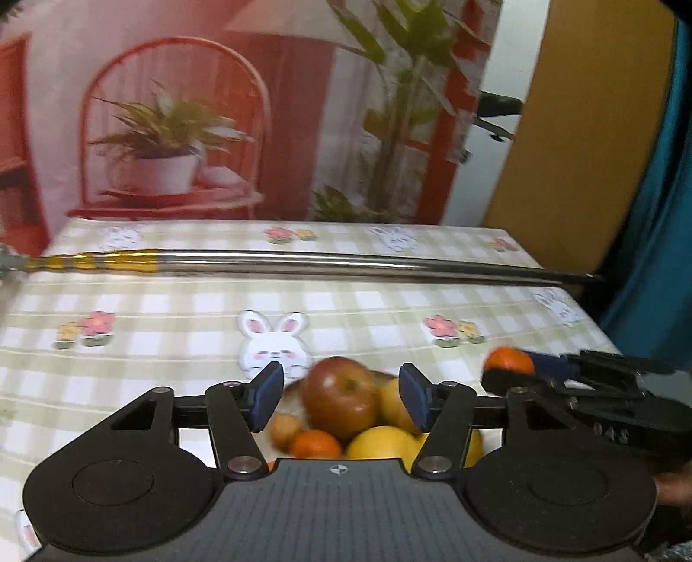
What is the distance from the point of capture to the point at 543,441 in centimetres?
6.4

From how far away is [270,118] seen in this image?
592mm

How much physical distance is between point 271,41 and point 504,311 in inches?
25.43

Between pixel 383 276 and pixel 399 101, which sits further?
pixel 399 101

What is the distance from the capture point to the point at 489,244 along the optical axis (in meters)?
0.634

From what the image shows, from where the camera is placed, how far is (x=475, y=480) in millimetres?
55

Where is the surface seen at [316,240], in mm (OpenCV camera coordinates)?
(-36, -82, 516)

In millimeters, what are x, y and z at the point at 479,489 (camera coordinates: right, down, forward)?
(29, 40, 52)

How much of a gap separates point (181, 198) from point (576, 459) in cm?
74.9

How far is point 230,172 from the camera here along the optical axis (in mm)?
640

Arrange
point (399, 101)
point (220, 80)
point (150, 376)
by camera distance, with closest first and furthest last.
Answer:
point (150, 376), point (220, 80), point (399, 101)

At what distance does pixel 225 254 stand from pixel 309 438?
0.886 ft

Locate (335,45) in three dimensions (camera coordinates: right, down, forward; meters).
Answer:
(-0.006, -0.504, 0.519)

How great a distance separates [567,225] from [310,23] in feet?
2.315

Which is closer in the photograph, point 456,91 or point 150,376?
point 150,376

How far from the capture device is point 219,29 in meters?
0.426

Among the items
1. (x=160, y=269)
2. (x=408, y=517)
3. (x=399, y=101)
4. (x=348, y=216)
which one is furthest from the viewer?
(x=348, y=216)

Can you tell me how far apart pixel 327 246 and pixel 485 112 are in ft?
2.624

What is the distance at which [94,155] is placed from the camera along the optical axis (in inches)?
19.13

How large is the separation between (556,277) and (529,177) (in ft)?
0.834

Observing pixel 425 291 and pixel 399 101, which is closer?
pixel 425 291

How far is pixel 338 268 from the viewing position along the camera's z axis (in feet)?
1.420

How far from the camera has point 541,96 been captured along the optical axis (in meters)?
0.524
